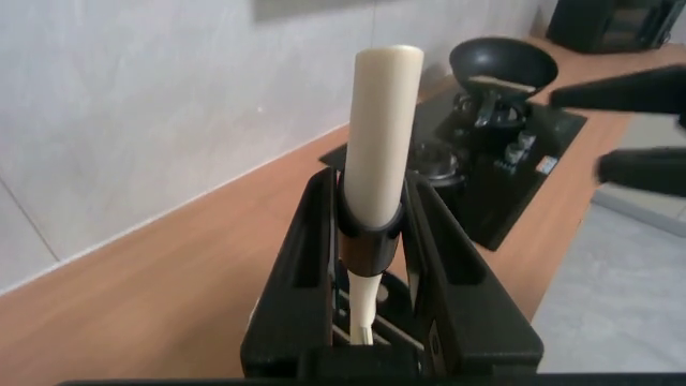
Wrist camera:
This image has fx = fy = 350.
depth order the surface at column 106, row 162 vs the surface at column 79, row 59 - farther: The surface at column 106, row 162
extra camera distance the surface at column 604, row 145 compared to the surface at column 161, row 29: 12.4 in
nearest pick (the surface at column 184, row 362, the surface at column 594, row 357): The surface at column 184, row 362
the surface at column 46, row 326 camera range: 17.9 in
